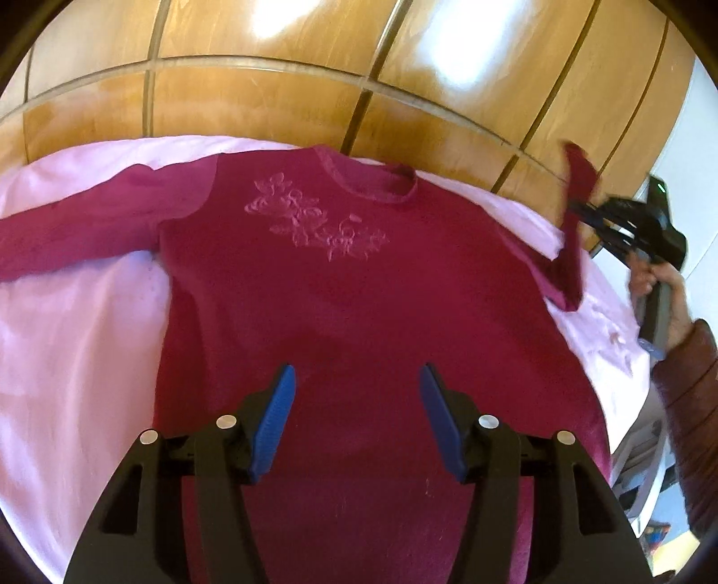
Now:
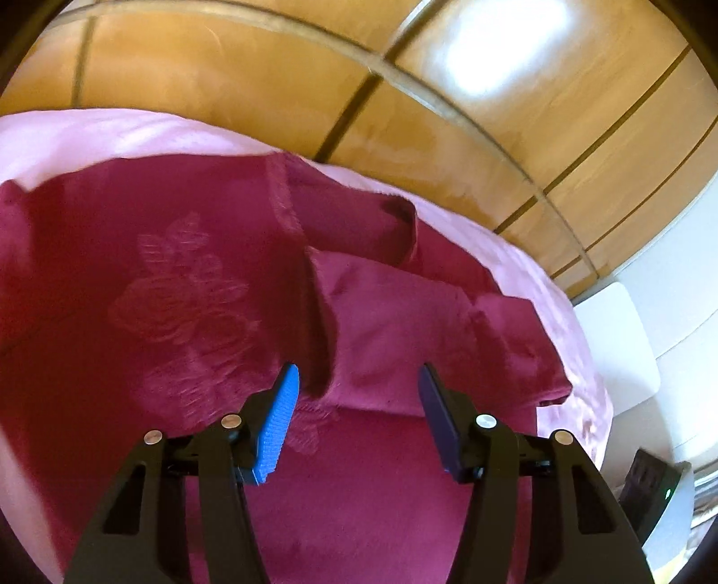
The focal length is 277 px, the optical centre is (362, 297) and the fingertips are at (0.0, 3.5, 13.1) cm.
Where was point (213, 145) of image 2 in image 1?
[277, 146]
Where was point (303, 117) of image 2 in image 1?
[325, 130]
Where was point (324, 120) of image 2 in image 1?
[340, 130]
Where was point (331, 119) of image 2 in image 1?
[344, 128]
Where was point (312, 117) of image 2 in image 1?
[331, 128]
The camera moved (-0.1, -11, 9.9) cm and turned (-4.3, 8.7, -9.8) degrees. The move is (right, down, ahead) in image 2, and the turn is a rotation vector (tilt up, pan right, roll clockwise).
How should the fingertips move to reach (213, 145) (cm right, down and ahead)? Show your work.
Same point in image 1: (277, 146)
Lens distortion: too large to triangulate
Depth by eye ~ 18.6 cm
Right of the camera ~ -12.7 cm
Down from the camera ~ -13.0 cm
Offset = (right, down, depth) - fingertips = (-12.7, -13.0, 18.6) - (0.0, 3.5, 13.1) = (-12.7, -16.5, 5.5) cm
Between the fingers? no
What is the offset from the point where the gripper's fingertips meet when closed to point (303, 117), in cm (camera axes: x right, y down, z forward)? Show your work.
Same point in image 1: (325, 130)
Lens distortion: too large to triangulate
Depth by eye ~ 25.2 cm
Right of the camera ~ -6.4 cm
Down from the camera ~ -19.7 cm
Offset = (right, down, depth) - fingertips = (-6.4, -19.7, 25.2) - (0.0, 3.5, 13.1) = (-6.4, -23.2, 12.1) cm
Between the fingers? no
